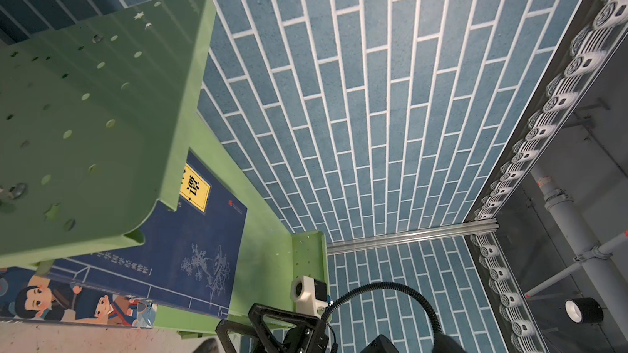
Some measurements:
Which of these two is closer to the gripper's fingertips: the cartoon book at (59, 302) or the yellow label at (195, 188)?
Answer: the yellow label
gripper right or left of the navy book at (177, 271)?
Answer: right
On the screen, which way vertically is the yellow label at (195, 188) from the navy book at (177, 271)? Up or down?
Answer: up
